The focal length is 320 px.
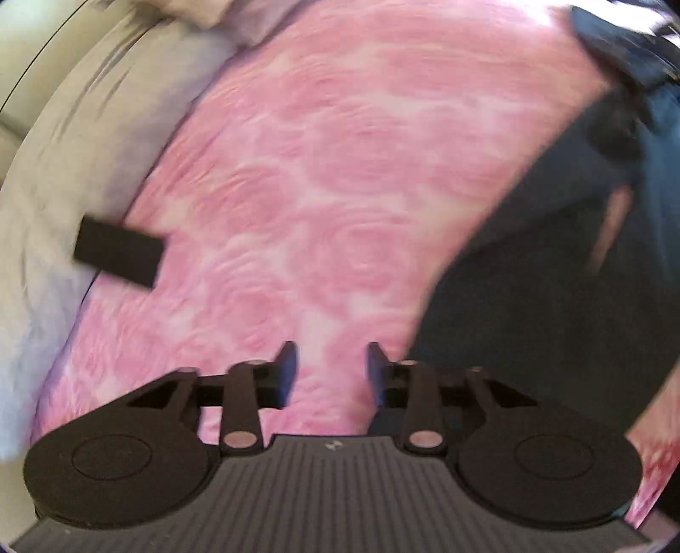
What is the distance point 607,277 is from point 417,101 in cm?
27.7

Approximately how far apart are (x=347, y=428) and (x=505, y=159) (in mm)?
301

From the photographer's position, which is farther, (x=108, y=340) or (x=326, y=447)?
(x=108, y=340)

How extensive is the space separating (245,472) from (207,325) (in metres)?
0.319

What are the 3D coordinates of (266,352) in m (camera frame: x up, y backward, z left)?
(-0.071, -0.315, 0.074)

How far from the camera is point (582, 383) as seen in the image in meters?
0.217

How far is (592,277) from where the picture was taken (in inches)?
9.16

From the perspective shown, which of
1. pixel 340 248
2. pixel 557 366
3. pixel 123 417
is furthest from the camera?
pixel 340 248

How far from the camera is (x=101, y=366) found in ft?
1.243

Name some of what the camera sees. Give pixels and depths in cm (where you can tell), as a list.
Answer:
- black strap (119, 251): 37.2 cm
- pink rose-patterned bedspread (322, 179): 34.2 cm
- pale grey sheet (55, 204)
- dark navy garment (552, 264): 24.8 cm

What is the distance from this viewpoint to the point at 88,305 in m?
0.408

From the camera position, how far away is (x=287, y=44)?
0.390 m

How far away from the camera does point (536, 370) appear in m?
0.234

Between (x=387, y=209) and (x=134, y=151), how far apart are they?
38.3 cm

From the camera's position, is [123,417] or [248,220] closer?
[123,417]

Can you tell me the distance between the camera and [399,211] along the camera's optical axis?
0.990 ft

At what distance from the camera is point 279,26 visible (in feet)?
1.337

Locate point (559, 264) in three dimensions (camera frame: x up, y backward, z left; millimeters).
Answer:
(17, -246, -206)
